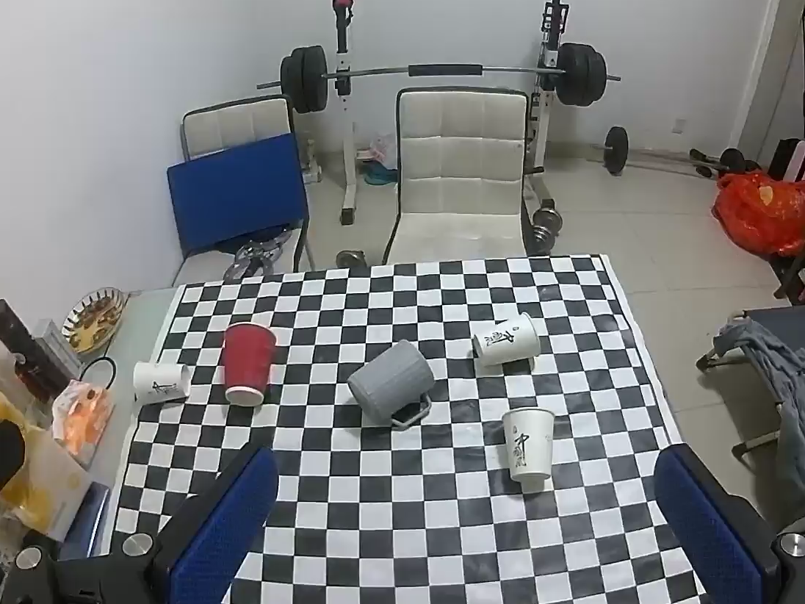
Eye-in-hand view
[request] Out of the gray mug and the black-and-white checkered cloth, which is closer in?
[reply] The black-and-white checkered cloth
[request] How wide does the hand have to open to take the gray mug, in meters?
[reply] 0.112 metres
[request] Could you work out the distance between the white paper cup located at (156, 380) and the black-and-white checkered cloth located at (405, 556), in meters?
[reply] 0.475 metres
